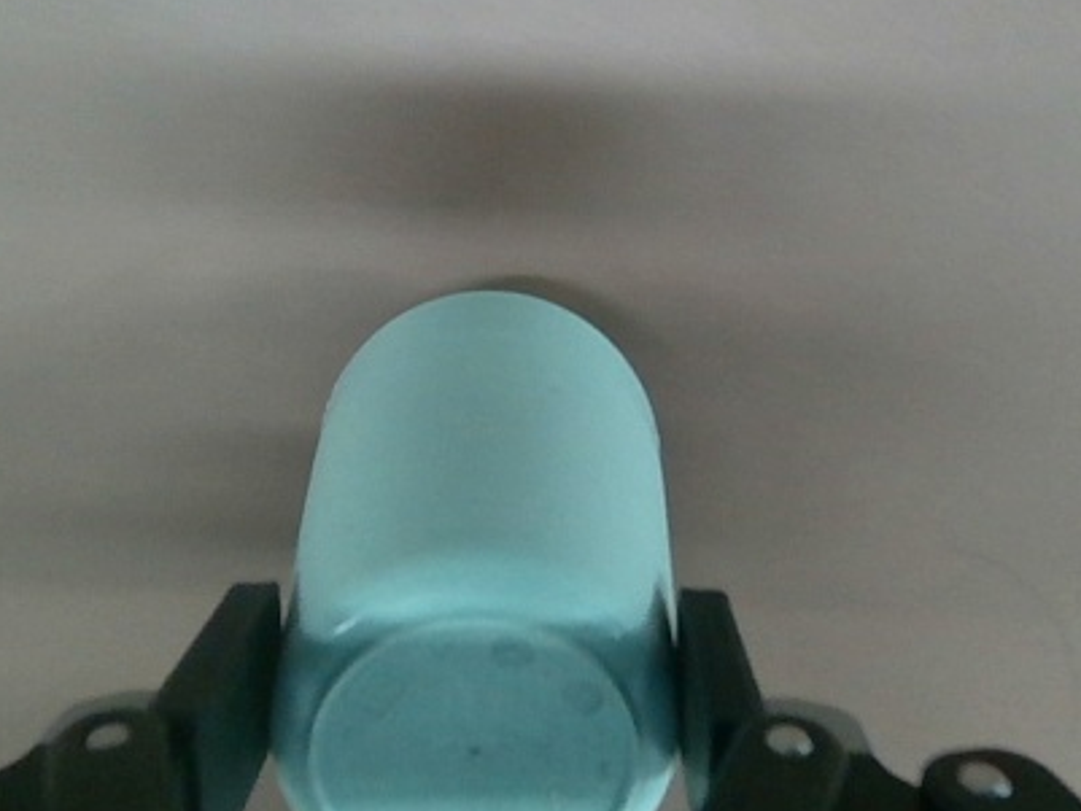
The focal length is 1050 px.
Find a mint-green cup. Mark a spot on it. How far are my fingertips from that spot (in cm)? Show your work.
Where the fingertips would meet: pixel (485, 642), depth ≈ 16.4 cm
Mint-green cup: pixel (473, 723), depth ≈ 13.8 cm
Forward = object depth - fingertip depth = 13.8 - 16.4 = -2.6 cm
Right of the fingertips ≈ 0.0 cm
Down from the fingertips ≈ 0.1 cm
Straight-line distance = sqrt(forward^2 + right^2 + down^2) = sqrt((-2.6)^2 + 0.0^2 + 0.1^2) = 2.6 cm
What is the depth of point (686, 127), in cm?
23.6
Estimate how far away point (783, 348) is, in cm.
25.0
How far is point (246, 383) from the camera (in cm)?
24.5
